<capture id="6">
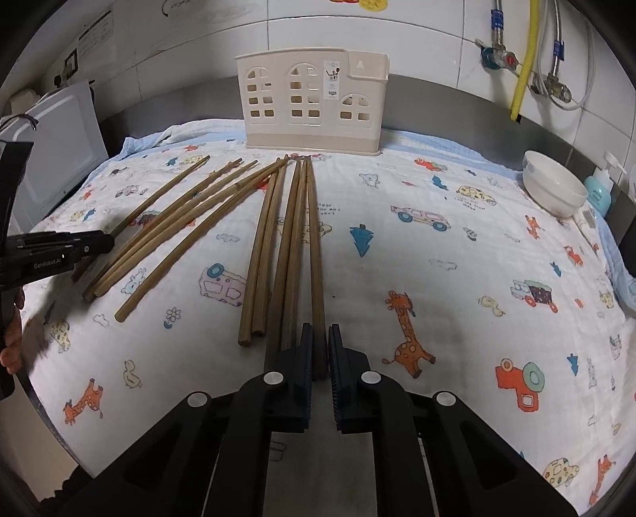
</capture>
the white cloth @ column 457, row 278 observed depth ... 15.2 cm.
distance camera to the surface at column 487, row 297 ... 14.0 cm.
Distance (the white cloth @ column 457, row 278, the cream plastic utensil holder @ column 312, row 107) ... 25.1 cm.
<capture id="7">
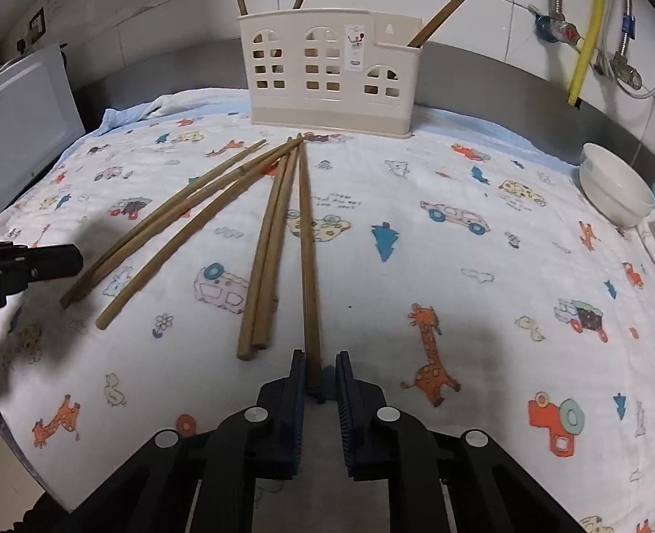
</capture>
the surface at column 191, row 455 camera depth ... 5.6 cm.
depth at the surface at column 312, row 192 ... 21.5 cm.
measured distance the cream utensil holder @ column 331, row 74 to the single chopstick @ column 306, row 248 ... 20.4 cm.
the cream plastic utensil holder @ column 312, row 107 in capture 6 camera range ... 25.2 cm.
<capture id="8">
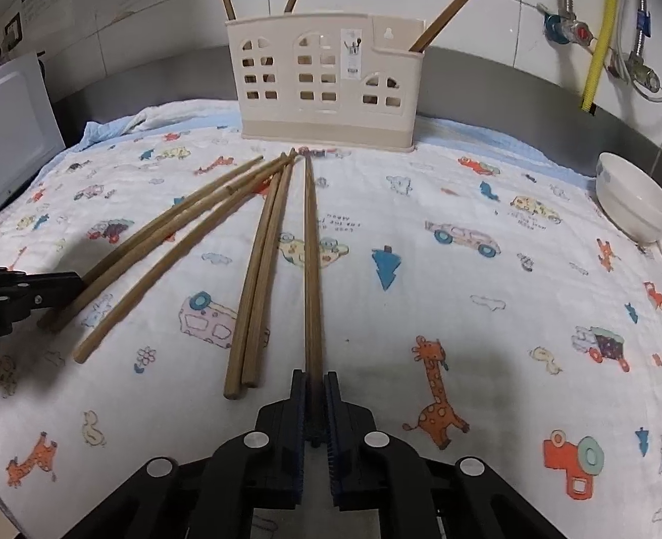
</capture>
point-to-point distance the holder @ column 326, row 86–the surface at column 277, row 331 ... 23.8 cm.
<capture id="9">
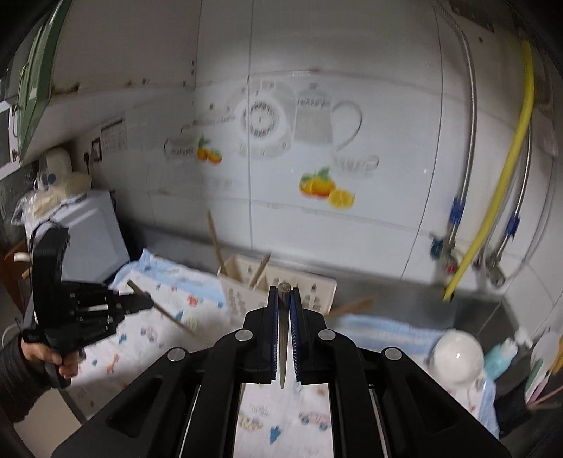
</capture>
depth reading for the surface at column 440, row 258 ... 30.2 cm.
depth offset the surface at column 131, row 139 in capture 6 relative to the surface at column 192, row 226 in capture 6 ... 19.8 cm.
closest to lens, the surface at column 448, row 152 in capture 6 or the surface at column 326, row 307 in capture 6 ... The surface at column 326, row 307 in capture 6.
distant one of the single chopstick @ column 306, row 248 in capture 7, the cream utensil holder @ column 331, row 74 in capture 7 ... The cream utensil holder.
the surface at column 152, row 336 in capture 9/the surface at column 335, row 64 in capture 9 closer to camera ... The surface at column 335, row 64 in capture 9.
